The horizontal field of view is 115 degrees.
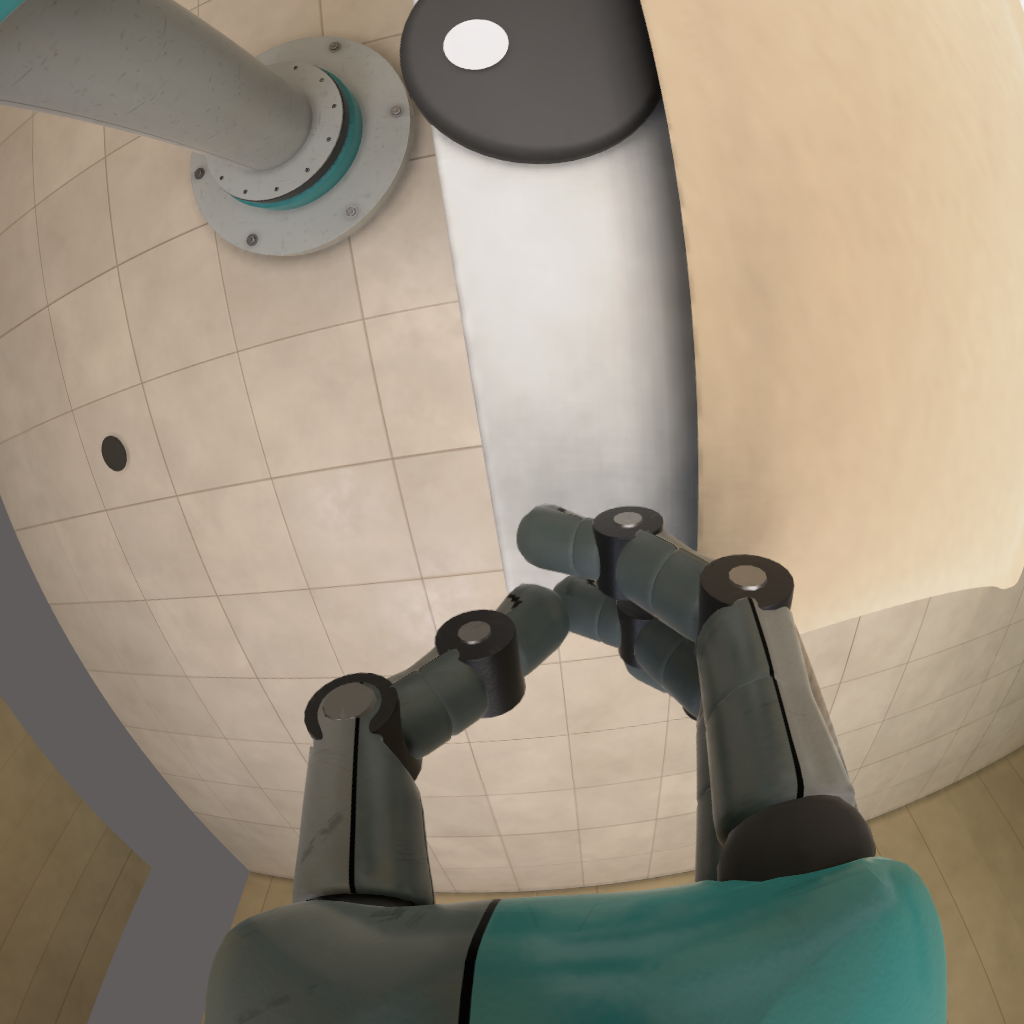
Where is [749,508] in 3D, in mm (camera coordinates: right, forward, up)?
(63, 125, 1)

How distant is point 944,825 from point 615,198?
123.00 inches

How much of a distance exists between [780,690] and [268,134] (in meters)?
0.87

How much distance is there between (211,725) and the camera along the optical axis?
146.7 centimetres

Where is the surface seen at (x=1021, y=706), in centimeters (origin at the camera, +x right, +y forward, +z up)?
(261.1, 153.1, -99.7)

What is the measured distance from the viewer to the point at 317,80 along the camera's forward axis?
2.006ft

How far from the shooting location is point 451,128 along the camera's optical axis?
99mm

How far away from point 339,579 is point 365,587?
0.07 metres

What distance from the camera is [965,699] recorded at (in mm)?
1447

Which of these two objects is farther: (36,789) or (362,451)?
(36,789)

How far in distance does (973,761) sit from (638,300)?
3.21 m

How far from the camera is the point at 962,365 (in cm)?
9.8

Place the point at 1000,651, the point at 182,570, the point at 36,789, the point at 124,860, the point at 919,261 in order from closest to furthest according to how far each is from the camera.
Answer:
1. the point at 919,261
2. the point at 182,570
3. the point at 1000,651
4. the point at 36,789
5. the point at 124,860

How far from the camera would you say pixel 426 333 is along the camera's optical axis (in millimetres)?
946

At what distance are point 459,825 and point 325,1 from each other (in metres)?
2.46

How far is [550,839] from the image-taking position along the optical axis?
5.546 feet

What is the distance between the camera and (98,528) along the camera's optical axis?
3.755 feet

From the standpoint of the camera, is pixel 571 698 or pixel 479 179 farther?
pixel 571 698

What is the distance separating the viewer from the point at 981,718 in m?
1.52

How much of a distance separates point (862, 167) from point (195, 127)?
717 millimetres

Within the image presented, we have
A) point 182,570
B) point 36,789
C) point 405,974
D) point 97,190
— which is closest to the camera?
point 405,974

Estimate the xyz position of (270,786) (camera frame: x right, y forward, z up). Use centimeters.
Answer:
(-92.4, 160.5, -105.0)
